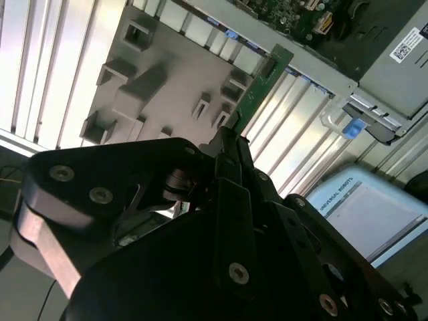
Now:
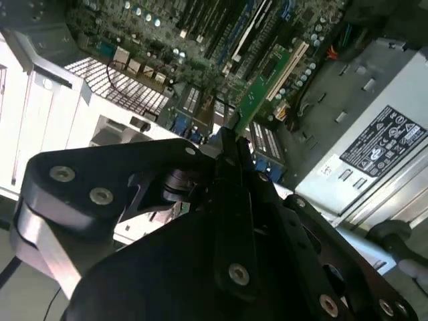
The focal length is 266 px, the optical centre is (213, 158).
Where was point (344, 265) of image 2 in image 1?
on the gripper
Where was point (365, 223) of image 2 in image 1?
[404, 173]
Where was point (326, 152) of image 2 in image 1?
[404, 26]
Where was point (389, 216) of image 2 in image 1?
out of view
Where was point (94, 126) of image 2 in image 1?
[107, 53]
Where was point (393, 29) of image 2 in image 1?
out of view
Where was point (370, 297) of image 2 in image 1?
on the gripper
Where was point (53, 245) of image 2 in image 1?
on the gripper
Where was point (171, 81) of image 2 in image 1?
out of view
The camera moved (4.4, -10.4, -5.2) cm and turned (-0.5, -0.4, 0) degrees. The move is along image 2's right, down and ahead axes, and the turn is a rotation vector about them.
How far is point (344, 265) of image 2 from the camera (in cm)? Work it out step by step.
Match in image 1: it moves with the camera, so can't triangulate
Estimated depth ~ 9.9 cm
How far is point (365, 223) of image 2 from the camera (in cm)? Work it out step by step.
Match in image 1: (404, 173)
Lens distortion: small
Corrected for the turn = (404, 173) rotated by (0.5, 0.4, 0) degrees = (407, 171)
Parallax in y = 171 - 223 = -52 px
Pixels from centre = 171 - 158 = 13 px
Depth = (focal length * move down - pixels from centre * move ahead) / parallax = (266 * (-10.4) - 13 * (-5.2)) / (-52) = (-2766.4 - (-67.6)) / (-52) = -2698.8 / (-52) = 51.9 cm
